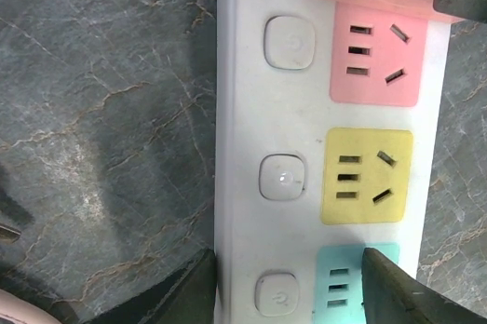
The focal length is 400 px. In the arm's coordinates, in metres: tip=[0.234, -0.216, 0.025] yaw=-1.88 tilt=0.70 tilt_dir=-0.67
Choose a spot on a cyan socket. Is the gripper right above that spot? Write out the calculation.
Cyan socket: pixel (339, 282)
Where the gripper would land: (288, 259)
Offset right in the picture ≈ 0.017 m
Offset up in the picture ≈ -0.008 m
Picture right, in the arm's axes = (cos(yaw), sin(yaw)) = (cos(-1.88), sin(-1.88)) = (-0.304, -0.953)
Picture up, in the arm's axes = (-sin(yaw), cos(yaw)) = (0.953, -0.304)
Move = offset right · picture right + offset up · picture up = 0.017 · (-0.304, -0.953) + (-0.008) · (0.953, -0.304) = (-0.013, -0.014) m
Goal = tip + move = (0.234, -0.216) + (-0.013, -0.014) = (0.221, -0.230) m
Distance to move = √((-0.013)² + (-0.014)²) = 0.019 m
Lined up (within 0.02 m)? 0.019 < 0.02, so yes
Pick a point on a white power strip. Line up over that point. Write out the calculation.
White power strip: pixel (241, 124)
Where the gripper would land: (288, 259)
Offset right in the picture ≈ -0.017 m
Offset up in the picture ≈ 0.050 m
Picture right, in the arm's axes = (cos(yaw), sin(yaw)) = (cos(-1.88), sin(-1.88)) = (-0.304, -0.953)
Picture up, in the arm's axes = (-sin(yaw), cos(yaw)) = (0.953, -0.304)
Move = offset right · picture right + offset up · picture up = -0.017 · (-0.304, -0.953) + 0.050 · (0.953, -0.304) = (0.053, 0.001) m
Goal = tip + move = (0.234, -0.216) + (0.053, 0.001) = (0.287, -0.215) m
Distance to move = √(0.053² + 0.001²) = 0.053 m
Lined up already (within 0.02 m)? 0.053 ≥ 0.02, so no
